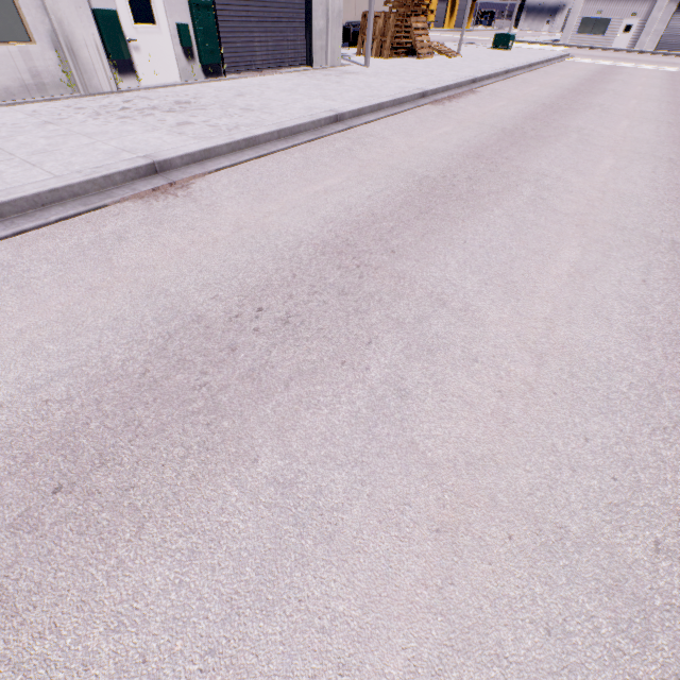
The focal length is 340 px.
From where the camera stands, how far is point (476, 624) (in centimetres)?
166

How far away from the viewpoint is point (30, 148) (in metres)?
5.56

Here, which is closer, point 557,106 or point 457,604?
point 457,604

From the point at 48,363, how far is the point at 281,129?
6501 mm

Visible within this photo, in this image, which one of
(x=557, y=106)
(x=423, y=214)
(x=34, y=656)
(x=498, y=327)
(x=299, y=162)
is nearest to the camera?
(x=34, y=656)

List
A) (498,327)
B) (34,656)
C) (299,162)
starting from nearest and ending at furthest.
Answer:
(34,656), (498,327), (299,162)

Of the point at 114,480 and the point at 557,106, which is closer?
the point at 114,480

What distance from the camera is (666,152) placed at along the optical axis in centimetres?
811

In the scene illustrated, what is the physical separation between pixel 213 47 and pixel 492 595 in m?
15.3

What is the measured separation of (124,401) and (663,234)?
6.95m

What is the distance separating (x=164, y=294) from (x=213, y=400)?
149cm

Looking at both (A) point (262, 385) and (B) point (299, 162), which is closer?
(A) point (262, 385)

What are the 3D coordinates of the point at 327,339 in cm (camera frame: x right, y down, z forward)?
(-11, 0, 304)

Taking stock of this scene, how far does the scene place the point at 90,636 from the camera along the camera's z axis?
1.57 meters

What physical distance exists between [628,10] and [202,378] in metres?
60.7

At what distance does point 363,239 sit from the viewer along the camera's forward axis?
4387 millimetres

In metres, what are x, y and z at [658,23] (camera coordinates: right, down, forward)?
(34.66, -34.43, 37.03)

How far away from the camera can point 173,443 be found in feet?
7.42

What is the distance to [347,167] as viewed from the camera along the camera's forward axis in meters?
6.36

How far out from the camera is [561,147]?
26.4 feet

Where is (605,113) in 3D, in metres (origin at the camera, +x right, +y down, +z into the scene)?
(8.86, -7.58, 11.37)

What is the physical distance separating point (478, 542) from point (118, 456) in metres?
2.26

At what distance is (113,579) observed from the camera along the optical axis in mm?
1723
